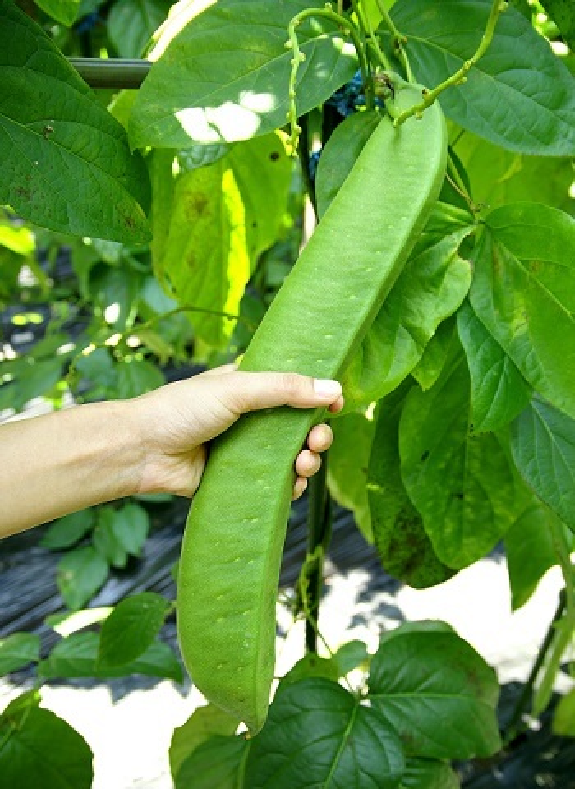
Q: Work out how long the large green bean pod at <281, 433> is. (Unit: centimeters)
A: From one end to the other, the large green bean pod at <281, 433> is roughly 35.3 cm.
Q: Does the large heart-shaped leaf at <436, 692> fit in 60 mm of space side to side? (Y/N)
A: N
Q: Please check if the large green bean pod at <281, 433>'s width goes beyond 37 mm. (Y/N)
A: Y
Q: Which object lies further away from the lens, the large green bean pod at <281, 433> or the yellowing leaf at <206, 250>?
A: Between the yellowing leaf at <206, 250> and the large green bean pod at <281, 433>, the one that lies farther from the camera is the yellowing leaf.
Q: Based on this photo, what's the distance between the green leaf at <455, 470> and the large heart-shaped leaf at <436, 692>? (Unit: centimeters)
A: The actual distance between the green leaf at <455, 470> and the large heart-shaped leaf at <436, 692> is close to 19.9 cm.
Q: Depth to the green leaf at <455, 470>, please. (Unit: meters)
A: The distance between the lens and the green leaf at <455, 470> is 0.938 m.
